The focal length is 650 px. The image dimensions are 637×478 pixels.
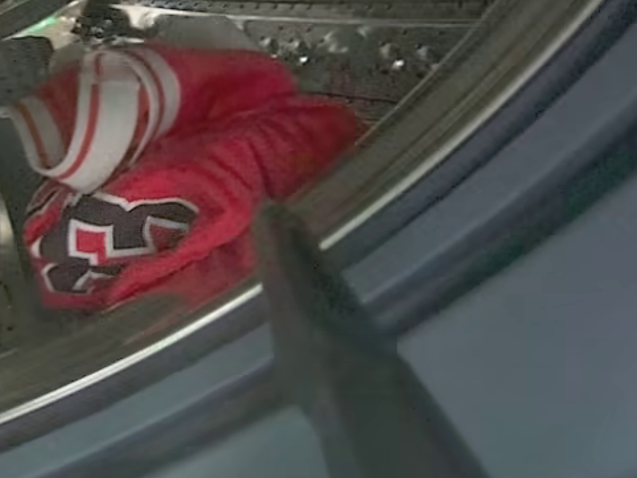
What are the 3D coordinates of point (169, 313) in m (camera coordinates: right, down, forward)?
(-0.051, 0.027, 0.224)

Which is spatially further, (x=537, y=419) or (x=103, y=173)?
(x=103, y=173)

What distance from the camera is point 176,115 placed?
0.876ft

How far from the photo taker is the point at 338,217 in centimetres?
20.6

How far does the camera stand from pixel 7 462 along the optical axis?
189mm

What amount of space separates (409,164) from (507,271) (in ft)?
0.134

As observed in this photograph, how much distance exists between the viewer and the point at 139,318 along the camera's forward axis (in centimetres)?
22.4

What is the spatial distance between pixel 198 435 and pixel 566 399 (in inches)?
3.85

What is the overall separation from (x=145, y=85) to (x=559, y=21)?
0.156 m

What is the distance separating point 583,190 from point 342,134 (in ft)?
0.342

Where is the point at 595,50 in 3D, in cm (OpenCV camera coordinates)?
(6.1, -4.3, 16.4)

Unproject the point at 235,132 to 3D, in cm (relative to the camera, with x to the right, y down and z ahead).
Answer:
(-3.2, -4.1, 25.3)

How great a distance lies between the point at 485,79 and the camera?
18.7 centimetres

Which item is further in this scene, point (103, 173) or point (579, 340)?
point (103, 173)

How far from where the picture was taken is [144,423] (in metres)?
0.202

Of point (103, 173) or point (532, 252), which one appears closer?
point (532, 252)

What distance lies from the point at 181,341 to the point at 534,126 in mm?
122

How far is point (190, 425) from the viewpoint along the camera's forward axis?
0.659 ft

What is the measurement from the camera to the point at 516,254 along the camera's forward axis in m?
0.176

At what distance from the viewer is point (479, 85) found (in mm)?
188
